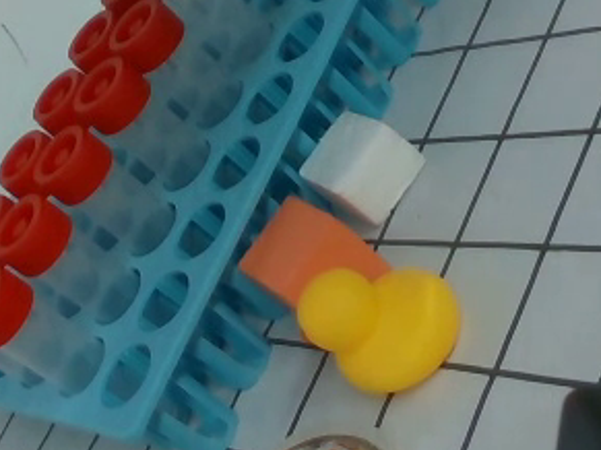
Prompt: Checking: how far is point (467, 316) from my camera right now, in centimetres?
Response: Roughly 43.9 cm.

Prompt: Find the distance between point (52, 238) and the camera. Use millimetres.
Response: Roughly 465 mm from the viewpoint.

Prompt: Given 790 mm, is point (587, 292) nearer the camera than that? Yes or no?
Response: yes

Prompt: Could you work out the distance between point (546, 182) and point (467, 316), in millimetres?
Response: Roughly 56 mm in a straight line.

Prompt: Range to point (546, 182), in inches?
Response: Roughly 17.8 in.

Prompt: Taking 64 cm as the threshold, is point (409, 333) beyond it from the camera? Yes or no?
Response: no

